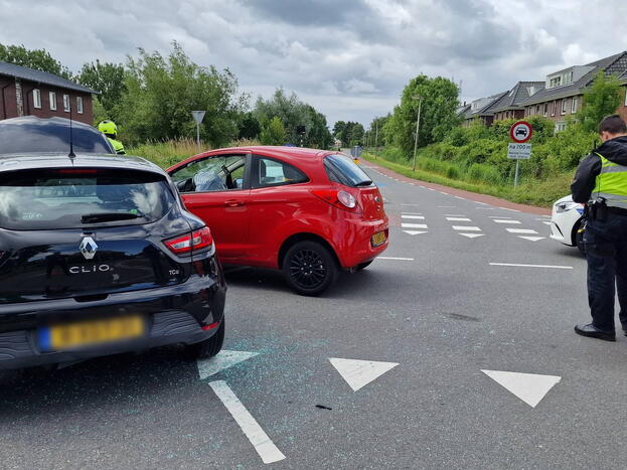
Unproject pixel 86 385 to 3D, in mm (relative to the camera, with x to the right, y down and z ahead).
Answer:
(-1557, 1033, 3578)

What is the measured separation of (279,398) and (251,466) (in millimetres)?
776

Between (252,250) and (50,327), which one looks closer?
(50,327)

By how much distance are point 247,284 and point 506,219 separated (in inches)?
389

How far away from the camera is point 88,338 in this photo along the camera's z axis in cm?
311

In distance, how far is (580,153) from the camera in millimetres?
24665

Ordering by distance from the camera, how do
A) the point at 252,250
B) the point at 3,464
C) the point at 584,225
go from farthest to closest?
the point at 252,250 → the point at 584,225 → the point at 3,464

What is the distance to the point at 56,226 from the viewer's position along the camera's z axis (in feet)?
10.3

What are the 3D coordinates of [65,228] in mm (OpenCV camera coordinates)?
(-1491, -36, 3146)

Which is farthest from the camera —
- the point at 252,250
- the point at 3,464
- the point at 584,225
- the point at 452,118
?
the point at 452,118

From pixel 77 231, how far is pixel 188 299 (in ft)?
2.63

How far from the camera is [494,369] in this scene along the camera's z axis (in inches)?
157

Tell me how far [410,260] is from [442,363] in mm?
4300

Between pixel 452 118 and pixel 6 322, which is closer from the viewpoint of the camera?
pixel 6 322

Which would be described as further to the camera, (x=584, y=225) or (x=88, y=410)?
(x=584, y=225)

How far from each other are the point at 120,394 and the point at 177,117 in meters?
31.6

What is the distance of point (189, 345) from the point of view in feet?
13.1

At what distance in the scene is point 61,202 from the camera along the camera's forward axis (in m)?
3.26

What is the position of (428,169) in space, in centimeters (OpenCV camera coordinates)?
(947, -541, 4375)

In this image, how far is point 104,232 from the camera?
322 cm

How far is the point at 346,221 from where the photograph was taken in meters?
5.68

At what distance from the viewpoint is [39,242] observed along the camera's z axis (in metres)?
3.05

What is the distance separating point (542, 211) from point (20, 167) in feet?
56.2
